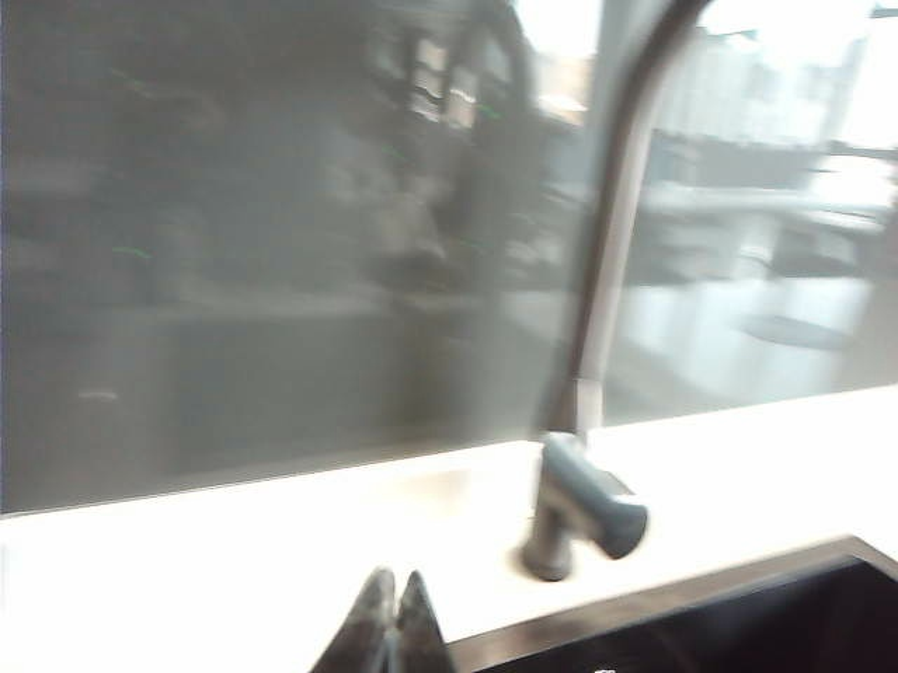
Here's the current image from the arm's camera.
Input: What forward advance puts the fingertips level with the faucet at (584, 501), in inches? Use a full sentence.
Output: Looking down the gripper's axis, the fingertips are behind the faucet at (584, 501) by 8.5 inches.
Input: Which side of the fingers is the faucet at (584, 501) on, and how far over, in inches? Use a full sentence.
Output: Compared with the fingertips, the faucet at (584, 501) sits off to the side by 3.1 inches to the right.
